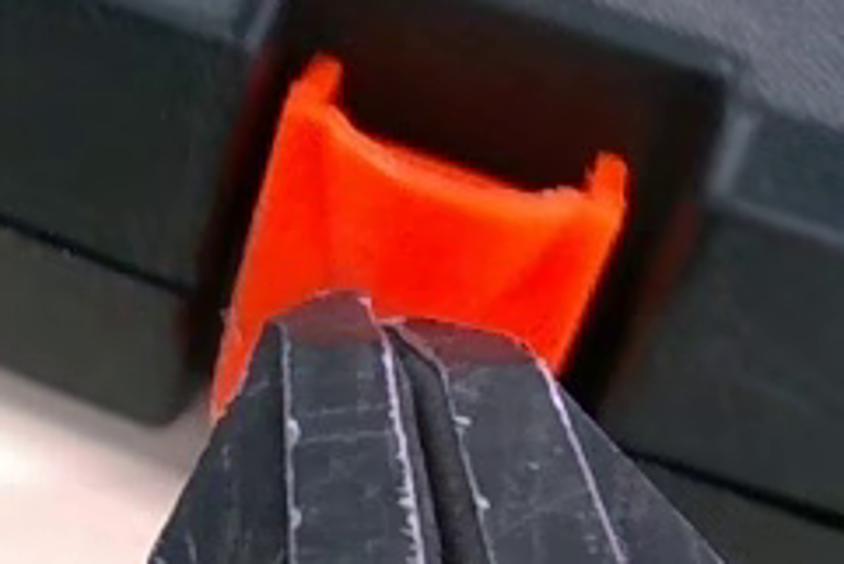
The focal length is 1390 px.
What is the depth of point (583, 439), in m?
0.08
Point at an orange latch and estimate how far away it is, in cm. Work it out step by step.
Position in the image: (436, 243)
Edge pixels: (255, 228), (580, 326)
Apparent size = sqrt((580 - 255)^2 + (326 - 228)^2) = 339 px
Real size ≈ 3.0 cm
Distance = focal length * real size / apparent size = 1390 * 3.0 / 339 = 12.3 cm
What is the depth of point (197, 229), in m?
0.13
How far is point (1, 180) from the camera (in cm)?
13.1
